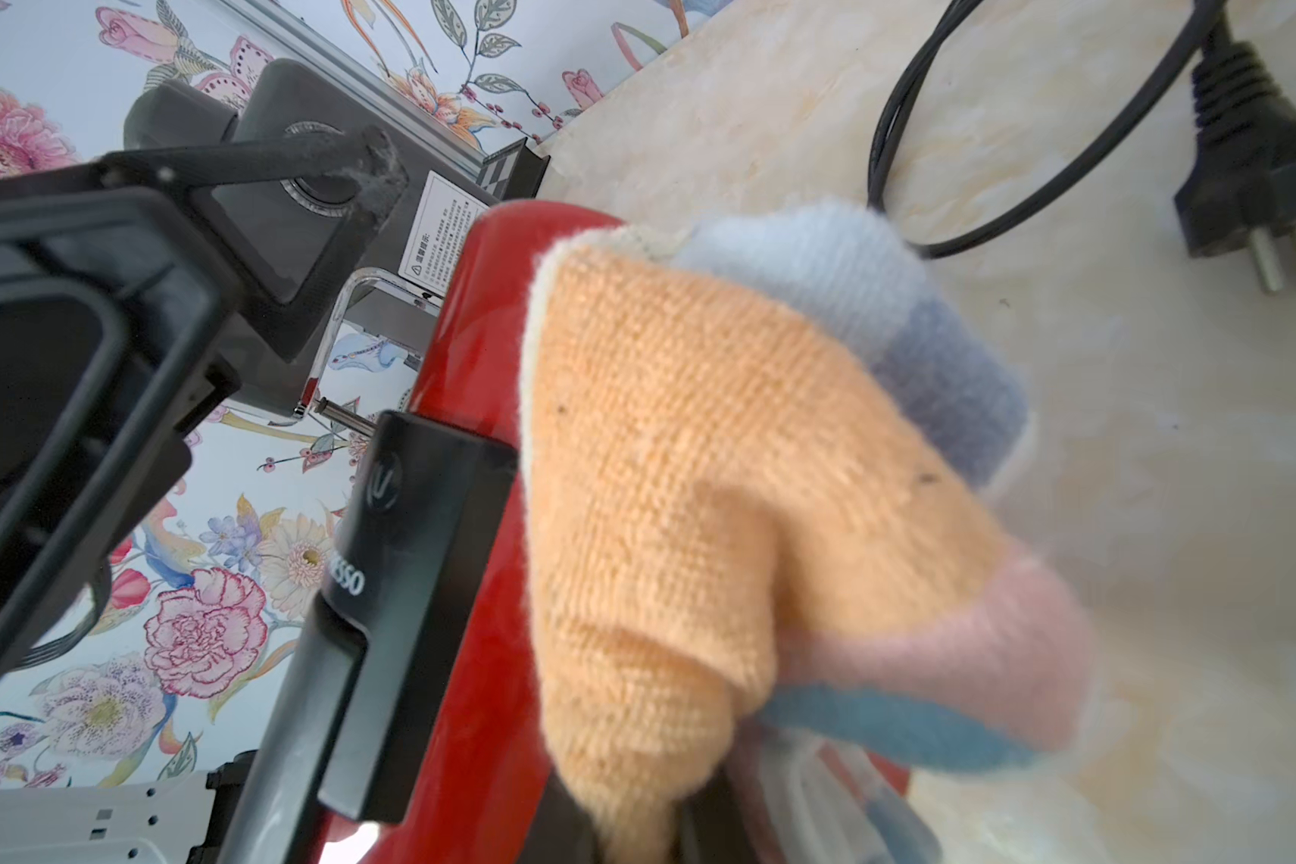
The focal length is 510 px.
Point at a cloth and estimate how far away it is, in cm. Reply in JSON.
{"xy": [733, 408], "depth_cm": 5.5}
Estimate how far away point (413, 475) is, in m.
0.111
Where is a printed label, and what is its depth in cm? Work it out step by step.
Location: (445, 216)
Edge pixels: (413, 283), (459, 187)
Size in the image = √((459 - 413)² + (283 - 187)²) = 106 px
True size ≈ 8.0 cm
Distance from the camera = focal length · true size / size in the image = 510 · 8.0 / 106 = 38.5 cm
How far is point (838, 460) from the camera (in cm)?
5.4
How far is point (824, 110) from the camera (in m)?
0.328
